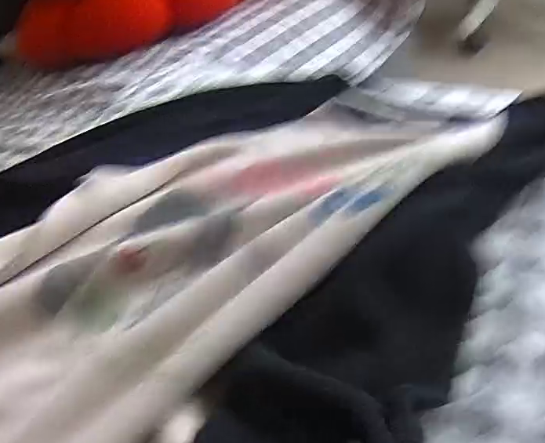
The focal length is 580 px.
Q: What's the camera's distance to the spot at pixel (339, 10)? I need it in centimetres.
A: 77.4 centimetres
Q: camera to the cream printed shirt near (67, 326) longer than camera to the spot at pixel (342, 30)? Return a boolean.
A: false
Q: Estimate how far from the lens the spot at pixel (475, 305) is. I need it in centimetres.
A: 25.6 centimetres
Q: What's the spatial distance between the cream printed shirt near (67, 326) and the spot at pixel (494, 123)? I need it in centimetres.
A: 26.0 centimetres
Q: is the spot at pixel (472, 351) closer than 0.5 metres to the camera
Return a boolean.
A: true
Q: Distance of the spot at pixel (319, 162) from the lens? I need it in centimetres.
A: 36.4 centimetres
